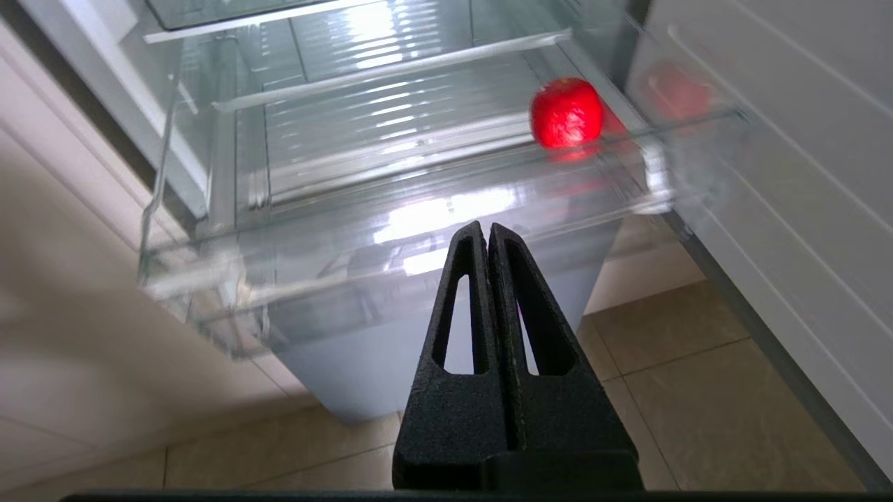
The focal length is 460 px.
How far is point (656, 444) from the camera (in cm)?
115.2
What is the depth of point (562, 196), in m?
0.390
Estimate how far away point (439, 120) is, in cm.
61.6
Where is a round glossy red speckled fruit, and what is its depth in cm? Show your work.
Position in the image: (566, 107)
Edge pixels: (530, 119), (602, 106)
Size in pixels = sqrt((602 - 530)^2 + (119 - 106)^2) = 73 px
True size ≈ 7.9 cm
Distance from the camera = focal length * true size / size in pixels = 460 * 7.9 / 73 = 49.8 cm
